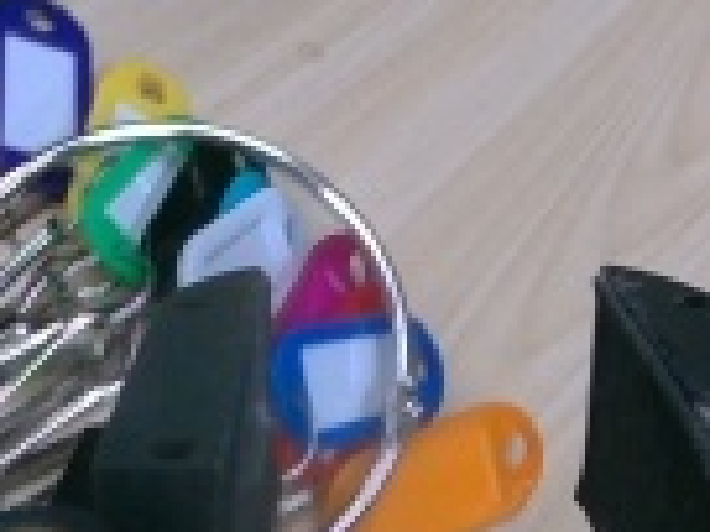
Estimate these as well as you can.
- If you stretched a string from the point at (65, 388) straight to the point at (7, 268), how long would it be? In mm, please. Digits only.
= 24
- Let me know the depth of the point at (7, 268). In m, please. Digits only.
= 0.196
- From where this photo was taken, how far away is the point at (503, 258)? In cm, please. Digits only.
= 24.9
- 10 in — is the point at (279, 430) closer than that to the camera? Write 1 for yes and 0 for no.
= 1
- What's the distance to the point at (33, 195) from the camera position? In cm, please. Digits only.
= 20.7
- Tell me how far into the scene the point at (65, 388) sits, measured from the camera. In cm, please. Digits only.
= 19.1
